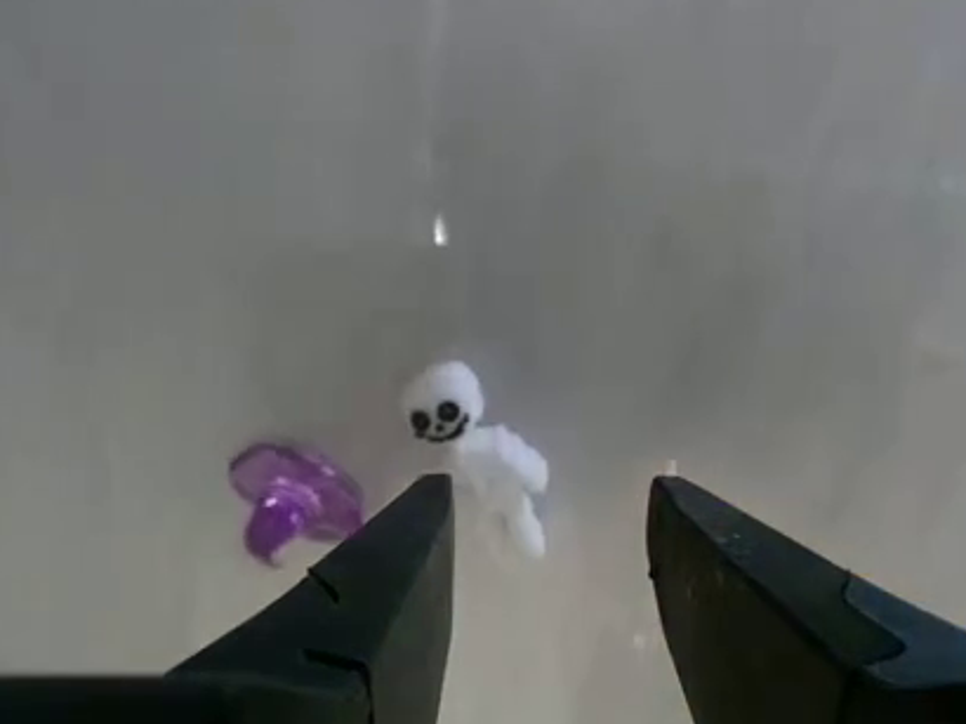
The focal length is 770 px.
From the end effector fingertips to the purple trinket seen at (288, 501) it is 5.3 centimetres.
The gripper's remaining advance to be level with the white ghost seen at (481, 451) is 2.3 centimetres.
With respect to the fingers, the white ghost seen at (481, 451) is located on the left.
